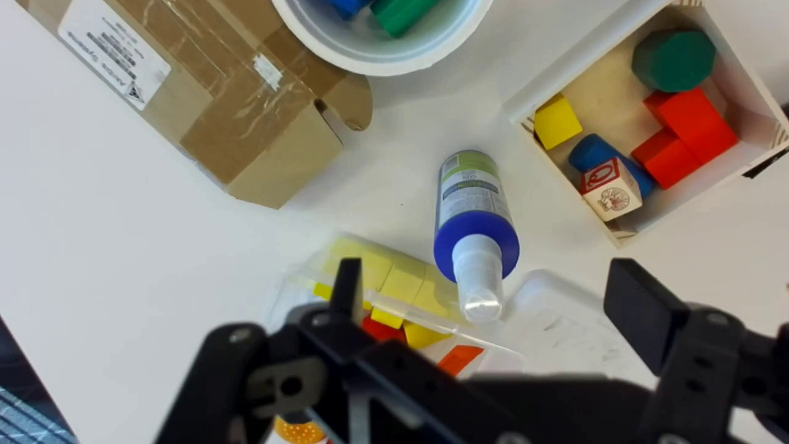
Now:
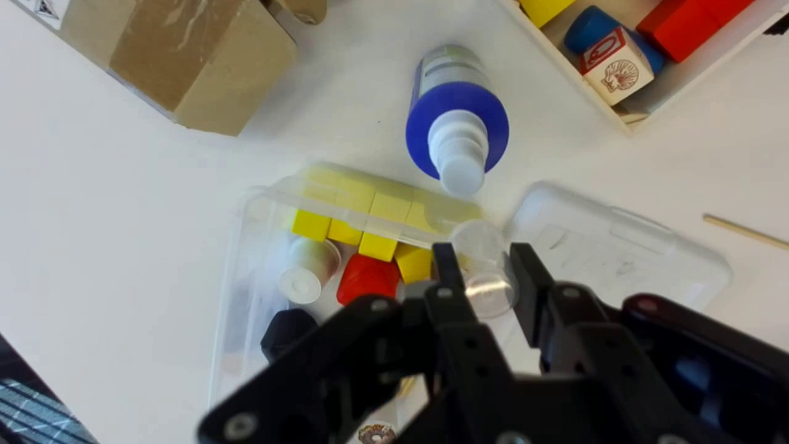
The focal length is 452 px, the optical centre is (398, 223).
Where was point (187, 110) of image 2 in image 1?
[239, 184]
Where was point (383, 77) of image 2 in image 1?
[410, 169]
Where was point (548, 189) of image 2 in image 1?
[546, 277]
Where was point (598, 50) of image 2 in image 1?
[597, 175]
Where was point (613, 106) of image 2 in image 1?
[606, 222]
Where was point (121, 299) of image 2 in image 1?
[141, 334]
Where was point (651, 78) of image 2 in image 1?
[639, 204]
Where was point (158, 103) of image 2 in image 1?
[214, 176]
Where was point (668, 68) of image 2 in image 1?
[656, 192]
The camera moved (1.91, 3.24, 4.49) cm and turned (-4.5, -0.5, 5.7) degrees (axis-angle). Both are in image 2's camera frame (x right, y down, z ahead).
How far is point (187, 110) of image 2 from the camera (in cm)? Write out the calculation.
Match in image 1: (239, 184)
Lens distortion: small
Corrected for the turn = (239, 184) rotated by (4.5, 0.5, -5.7) degrees = (237, 164)
Shift in y = 164 − 110 = 54 px
Pixels from centre = 164 − 223 = -59 px
Depth = (focal length × move down − pixels from centre × move ahead) / shift = (452 × 3.24 − (-59) × 4.49) / 54 = (1464.48 − (-264.91)) / 54 = 1729.39 / 54 = 32.0 cm
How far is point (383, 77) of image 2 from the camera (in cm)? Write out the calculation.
Match in image 1: (410, 169)
Lens distortion: small
Corrected for the turn = (410, 169) rotated by (4.5, 0.5, -5.7) degrees = (407, 131)
Shift in y = 131 − 77 = 54 px
Pixels from centre = 131 − 223 = -92 px
Depth = (focal length × move down − pixels from centre × move ahead) / shift = (452 × 3.24 − (-92) × 4.49) / 54 = (1464.48 − (-413.08)) / 54 = 1877.56 / 54 = 34.8 cm
